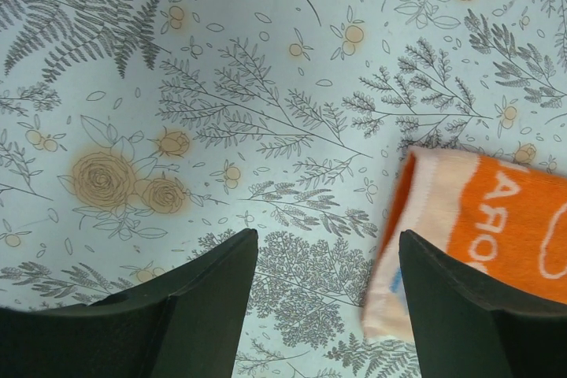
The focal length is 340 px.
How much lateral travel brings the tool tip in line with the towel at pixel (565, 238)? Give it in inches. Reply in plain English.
My estimate is 8in right.
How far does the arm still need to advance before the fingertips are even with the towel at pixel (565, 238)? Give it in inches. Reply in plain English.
It's 3in.
